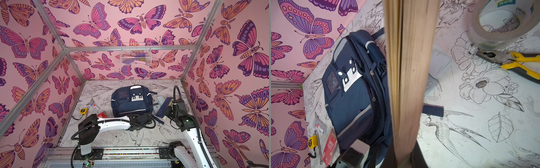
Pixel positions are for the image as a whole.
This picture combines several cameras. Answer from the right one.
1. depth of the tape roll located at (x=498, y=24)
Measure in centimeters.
Close to 21 centimeters.
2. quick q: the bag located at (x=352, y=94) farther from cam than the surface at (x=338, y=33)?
Nope.
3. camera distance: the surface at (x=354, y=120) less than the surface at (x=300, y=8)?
Yep.
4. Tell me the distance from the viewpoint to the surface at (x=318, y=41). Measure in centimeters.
That's 53 centimeters.
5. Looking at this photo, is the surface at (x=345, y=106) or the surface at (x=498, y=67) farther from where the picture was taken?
Farther: the surface at (x=345, y=106)
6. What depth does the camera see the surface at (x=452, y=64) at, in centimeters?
Its depth is about 25 centimeters.
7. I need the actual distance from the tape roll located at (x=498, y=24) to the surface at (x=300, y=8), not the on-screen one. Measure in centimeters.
Around 69 centimeters.
